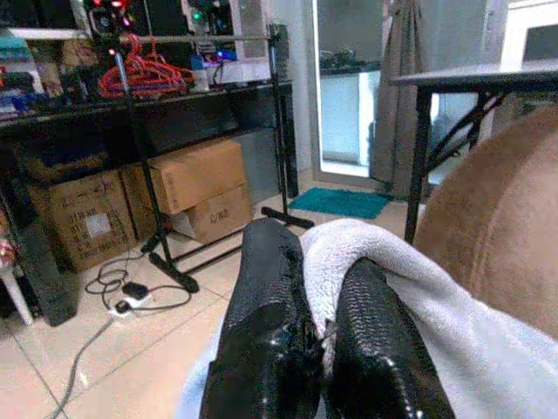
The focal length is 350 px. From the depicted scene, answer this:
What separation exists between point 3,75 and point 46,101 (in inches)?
9.06

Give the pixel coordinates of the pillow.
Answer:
(506,218)

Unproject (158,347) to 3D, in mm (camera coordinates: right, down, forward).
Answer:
(-350, 395, 1003)

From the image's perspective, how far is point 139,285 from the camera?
46.06 inches

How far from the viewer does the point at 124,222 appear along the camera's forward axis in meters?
1.512

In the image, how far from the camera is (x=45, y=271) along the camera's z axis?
110.5cm

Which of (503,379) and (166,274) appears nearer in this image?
(503,379)

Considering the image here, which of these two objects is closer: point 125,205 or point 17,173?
point 17,173

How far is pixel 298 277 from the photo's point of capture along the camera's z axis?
2.63 inches

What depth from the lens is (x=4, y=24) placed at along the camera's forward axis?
128.4 centimetres

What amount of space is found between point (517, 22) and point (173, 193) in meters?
1.263

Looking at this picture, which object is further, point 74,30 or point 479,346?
point 74,30

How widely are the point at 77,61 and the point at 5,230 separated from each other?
2.548 ft

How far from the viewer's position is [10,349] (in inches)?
41.92

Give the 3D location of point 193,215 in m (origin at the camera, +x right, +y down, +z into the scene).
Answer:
(-0.365, 0.028, 1.481)

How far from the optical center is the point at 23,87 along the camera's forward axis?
1.271 meters

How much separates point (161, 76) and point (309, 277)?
1.168 m

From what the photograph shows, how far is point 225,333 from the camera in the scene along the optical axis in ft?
0.209
